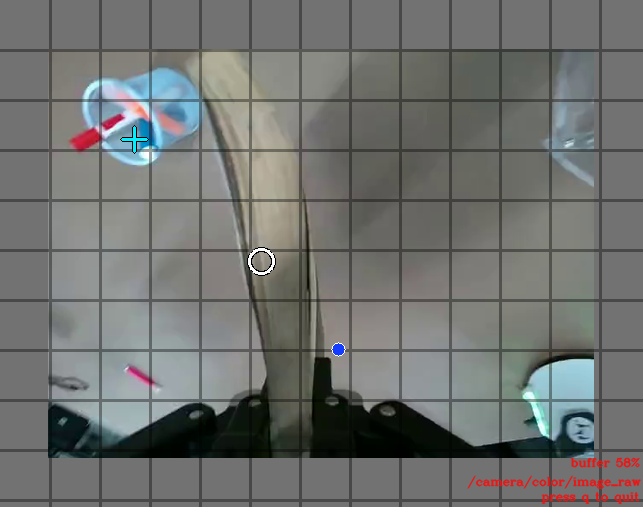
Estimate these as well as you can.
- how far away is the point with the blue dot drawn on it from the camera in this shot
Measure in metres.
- about 0.692 m
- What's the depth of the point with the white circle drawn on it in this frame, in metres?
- about 0.094 m
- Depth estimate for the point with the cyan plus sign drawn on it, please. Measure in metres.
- about 0.404 m
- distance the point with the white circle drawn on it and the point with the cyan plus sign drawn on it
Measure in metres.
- about 0.403 m
